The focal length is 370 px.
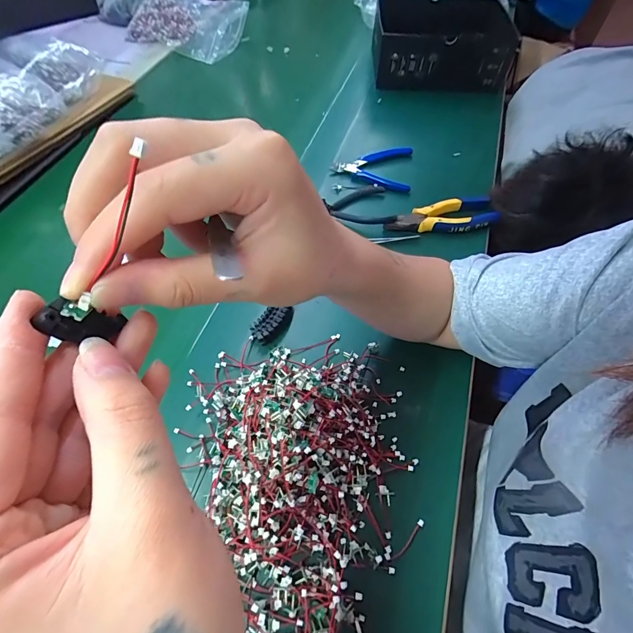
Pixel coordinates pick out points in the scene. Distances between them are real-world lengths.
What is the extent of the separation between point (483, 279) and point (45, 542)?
12.24 inches

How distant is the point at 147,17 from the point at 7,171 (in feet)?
1.719

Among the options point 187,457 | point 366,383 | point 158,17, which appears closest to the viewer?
point 187,457

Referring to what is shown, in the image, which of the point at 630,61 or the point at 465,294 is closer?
the point at 465,294

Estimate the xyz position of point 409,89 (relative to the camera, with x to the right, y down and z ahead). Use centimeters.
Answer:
(17.7, -42.9, 68.3)

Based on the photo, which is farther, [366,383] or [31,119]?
[31,119]

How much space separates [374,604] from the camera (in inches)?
11.45

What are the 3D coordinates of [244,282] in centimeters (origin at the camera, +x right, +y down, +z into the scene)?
(-2.8, -1.3, 14.4)

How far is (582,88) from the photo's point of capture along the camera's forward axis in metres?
0.652

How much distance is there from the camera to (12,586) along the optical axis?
0.271ft

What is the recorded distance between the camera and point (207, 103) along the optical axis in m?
1.085

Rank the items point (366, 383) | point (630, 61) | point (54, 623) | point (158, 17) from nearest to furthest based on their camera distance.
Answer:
point (54, 623) < point (366, 383) < point (630, 61) < point (158, 17)

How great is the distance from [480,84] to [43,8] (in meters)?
0.783

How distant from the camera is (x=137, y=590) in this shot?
3.53 inches

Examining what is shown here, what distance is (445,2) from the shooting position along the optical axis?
696mm

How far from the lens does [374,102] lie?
2.231ft

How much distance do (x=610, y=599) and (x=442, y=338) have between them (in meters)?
0.213

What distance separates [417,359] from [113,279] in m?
0.336

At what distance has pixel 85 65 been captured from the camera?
62.9cm

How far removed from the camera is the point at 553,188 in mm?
479

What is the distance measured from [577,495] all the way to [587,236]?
17.5 cm

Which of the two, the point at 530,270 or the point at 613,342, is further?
the point at 530,270

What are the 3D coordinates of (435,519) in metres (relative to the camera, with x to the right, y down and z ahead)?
(0.104, 0.177, 0.323)
